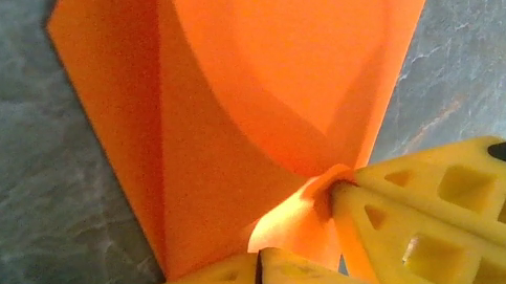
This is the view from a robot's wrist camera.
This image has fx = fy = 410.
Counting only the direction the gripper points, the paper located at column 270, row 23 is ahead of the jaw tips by 1.1 cm.
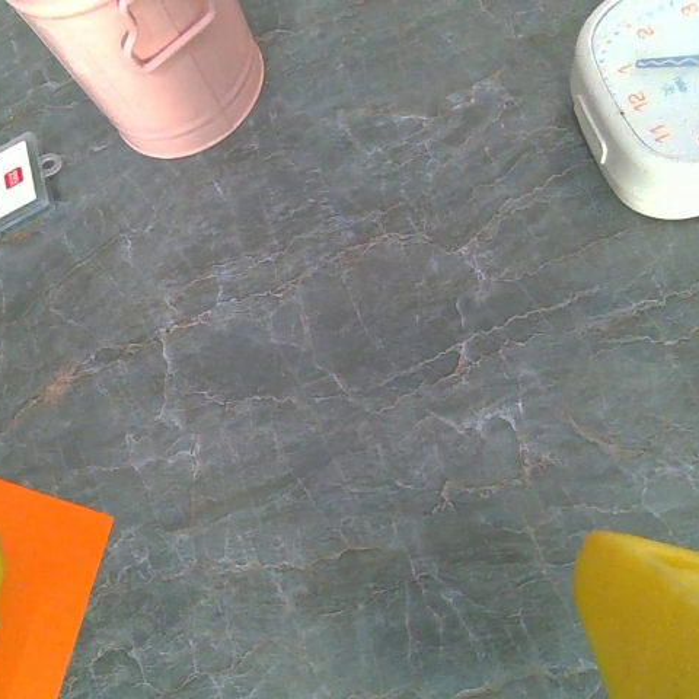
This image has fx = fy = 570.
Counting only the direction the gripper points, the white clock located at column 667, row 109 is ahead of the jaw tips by 15.8 cm.
